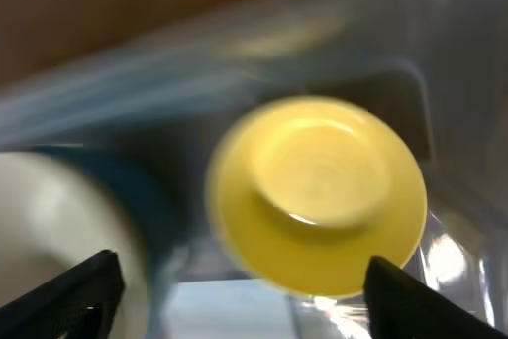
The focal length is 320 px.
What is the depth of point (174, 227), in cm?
28.9
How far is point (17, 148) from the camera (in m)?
0.34
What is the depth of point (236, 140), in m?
0.23
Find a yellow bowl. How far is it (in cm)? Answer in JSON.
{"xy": [317, 191], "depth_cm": 23.7}
